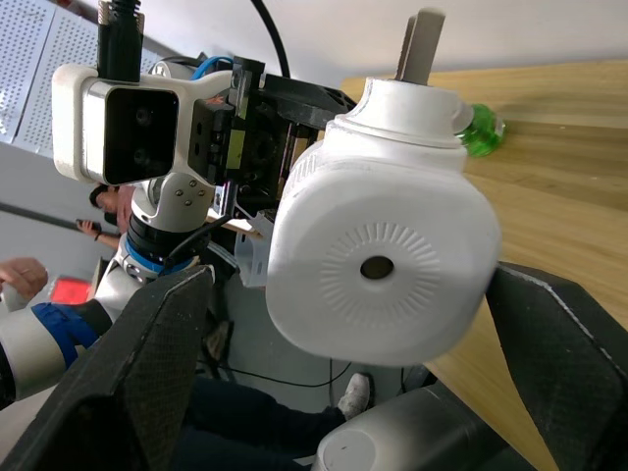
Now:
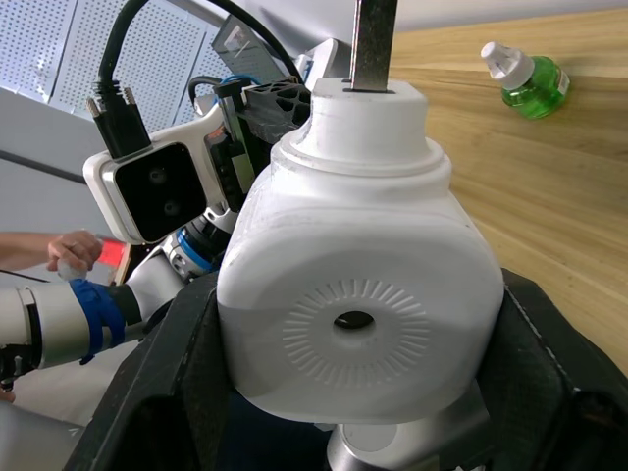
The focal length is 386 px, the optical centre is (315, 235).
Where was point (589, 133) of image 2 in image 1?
[523, 170]
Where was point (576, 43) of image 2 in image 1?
[508, 93]
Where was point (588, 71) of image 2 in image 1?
[519, 117]
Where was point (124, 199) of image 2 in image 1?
moved
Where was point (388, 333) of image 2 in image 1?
moved
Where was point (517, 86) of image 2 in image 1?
[460, 130]
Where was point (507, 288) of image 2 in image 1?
on the gripper
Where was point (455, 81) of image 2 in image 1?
hidden
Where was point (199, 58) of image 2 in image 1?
hidden
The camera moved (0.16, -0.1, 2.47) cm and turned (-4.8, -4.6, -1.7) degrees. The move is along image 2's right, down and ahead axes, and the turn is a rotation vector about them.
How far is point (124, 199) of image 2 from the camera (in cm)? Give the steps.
In image 1: it moved, so can't triangulate
Estimated depth ~ 16.7 cm
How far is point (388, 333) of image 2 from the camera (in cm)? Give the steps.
In image 1: it moved, so can't triangulate
Estimated depth ~ 7.8 cm
